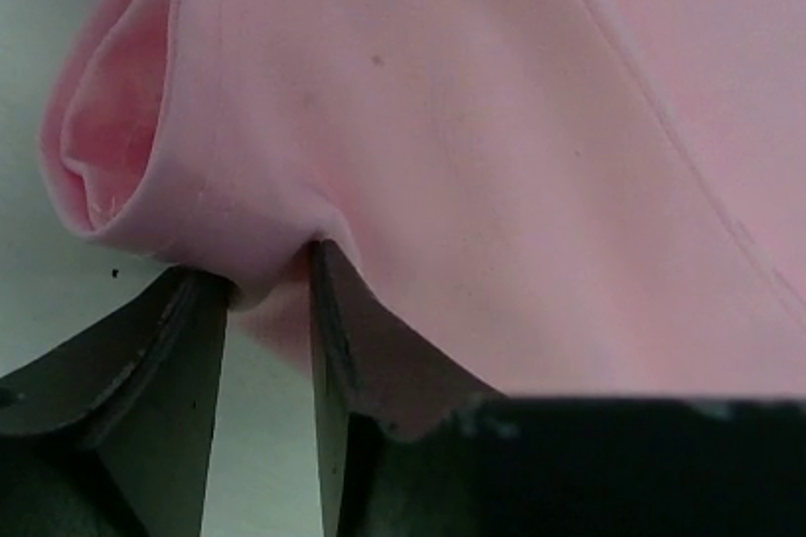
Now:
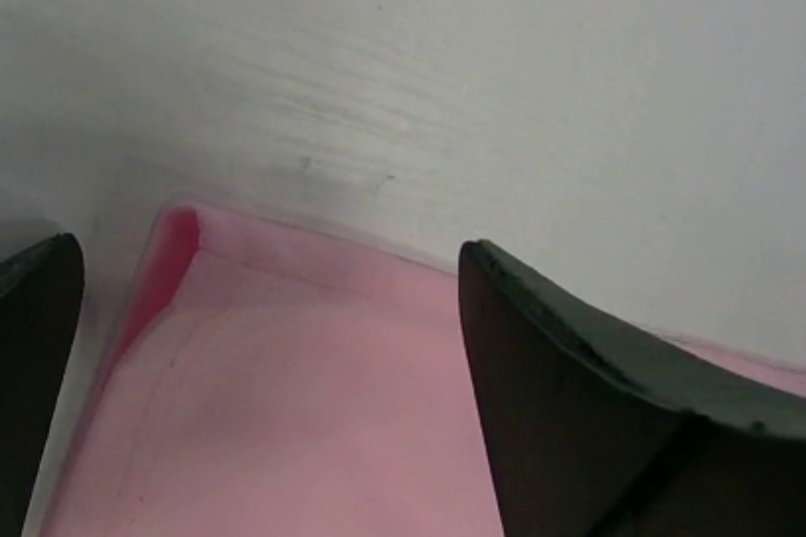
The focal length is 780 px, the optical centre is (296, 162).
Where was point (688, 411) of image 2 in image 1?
on the gripper
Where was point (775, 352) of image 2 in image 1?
out of view
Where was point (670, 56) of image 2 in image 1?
out of view
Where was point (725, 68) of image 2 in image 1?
out of view
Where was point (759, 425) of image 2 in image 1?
on the gripper
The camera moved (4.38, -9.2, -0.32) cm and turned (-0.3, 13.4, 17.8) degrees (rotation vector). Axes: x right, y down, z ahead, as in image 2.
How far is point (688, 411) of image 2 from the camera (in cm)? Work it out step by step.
Match in image 1: it moves with the camera, so can't triangulate
Depth ≈ 6.8 cm
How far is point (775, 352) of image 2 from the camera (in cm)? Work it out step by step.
Match in image 1: out of view, so can't triangulate
Depth ≈ 33.6 cm
